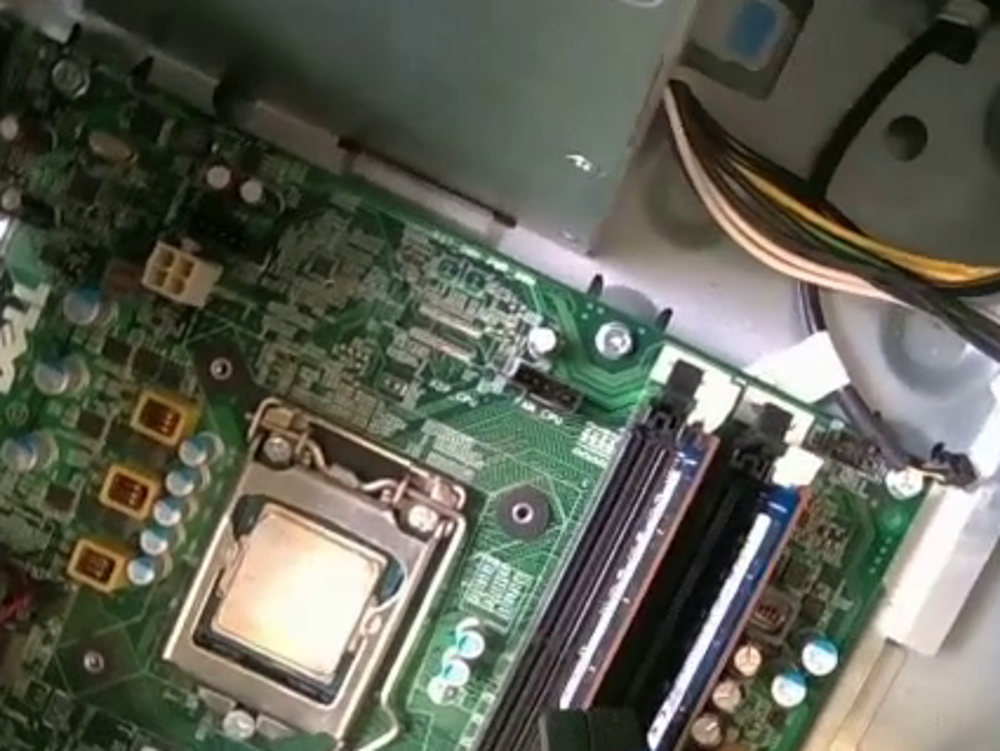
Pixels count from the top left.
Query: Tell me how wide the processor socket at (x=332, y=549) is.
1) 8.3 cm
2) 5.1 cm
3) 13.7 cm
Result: 2
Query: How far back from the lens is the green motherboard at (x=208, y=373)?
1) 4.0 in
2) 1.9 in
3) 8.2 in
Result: 3
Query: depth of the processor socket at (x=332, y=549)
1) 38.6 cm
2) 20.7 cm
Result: 2
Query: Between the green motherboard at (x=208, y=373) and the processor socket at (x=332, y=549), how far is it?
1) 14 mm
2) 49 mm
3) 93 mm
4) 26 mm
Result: 2
